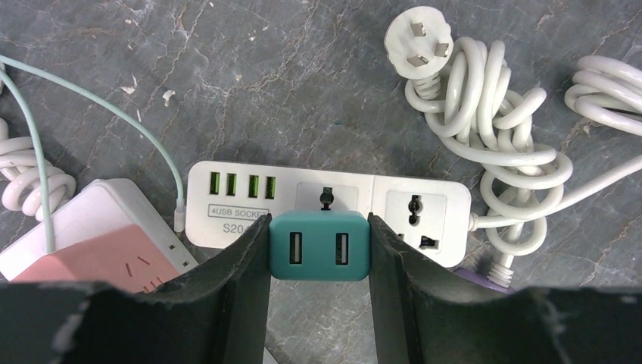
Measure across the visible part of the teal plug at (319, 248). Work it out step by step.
Real span ≈ 2.7 cm
Edges: (319, 211), (319, 280)
Span in the image = 280 - 211 = 69 px
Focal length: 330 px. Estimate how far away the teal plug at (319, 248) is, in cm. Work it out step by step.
Distance from the camera = focal length × real span / span in the image = 330 × 2.7 / 69 = 12.9 cm
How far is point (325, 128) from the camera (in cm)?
21.3
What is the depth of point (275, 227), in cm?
12.8
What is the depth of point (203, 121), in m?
0.21
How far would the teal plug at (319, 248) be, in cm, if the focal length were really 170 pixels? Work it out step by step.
Distance from the camera = focal length × real span / span in the image = 170 × 2.7 / 69 = 6.7 cm
